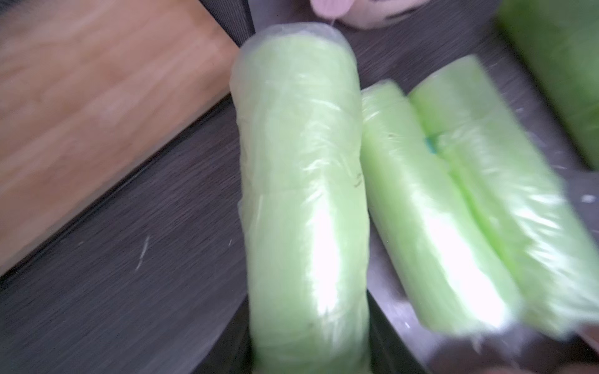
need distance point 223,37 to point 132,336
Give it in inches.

Best guess: 7.8 inches.

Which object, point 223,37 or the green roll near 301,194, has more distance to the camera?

Point 223,37 lies farther out.

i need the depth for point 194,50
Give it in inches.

Depth: 5.9 inches.

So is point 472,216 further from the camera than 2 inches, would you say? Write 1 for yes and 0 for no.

1

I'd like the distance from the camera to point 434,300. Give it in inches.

Approximately 4.3 inches.

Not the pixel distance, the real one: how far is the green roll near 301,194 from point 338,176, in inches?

Best guess: 0.5 inches.

